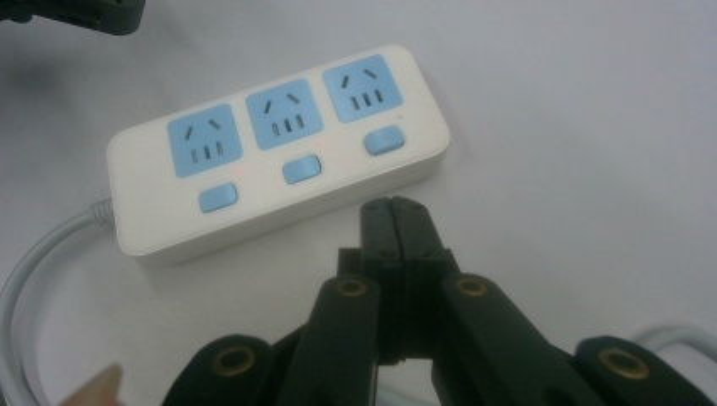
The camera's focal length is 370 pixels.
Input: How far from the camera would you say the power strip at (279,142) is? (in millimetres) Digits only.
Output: 180
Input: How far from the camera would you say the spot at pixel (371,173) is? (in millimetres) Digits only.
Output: 173
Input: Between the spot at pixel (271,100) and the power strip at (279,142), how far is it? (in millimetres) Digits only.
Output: 25
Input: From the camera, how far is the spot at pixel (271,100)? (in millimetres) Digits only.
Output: 188
